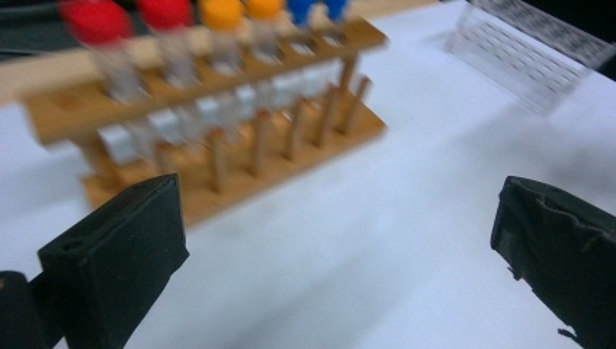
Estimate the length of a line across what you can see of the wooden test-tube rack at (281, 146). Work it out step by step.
Actual span ~ 9.7 cm
Opposite edges: (201, 57), (235, 203)
Span in pixels = sqrt((235 - 201)**2 + (203 - 57)**2) = 150 px
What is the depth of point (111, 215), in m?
0.065
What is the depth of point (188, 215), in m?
0.203
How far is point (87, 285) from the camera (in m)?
0.055
